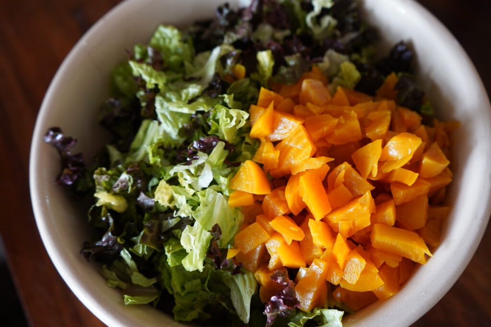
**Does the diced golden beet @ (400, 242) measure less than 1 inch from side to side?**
Yes.

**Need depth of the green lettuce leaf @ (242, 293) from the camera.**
13.1 inches.

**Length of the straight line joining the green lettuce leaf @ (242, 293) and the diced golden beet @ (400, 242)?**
3.5 inches.

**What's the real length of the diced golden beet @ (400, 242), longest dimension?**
1.3 inches.

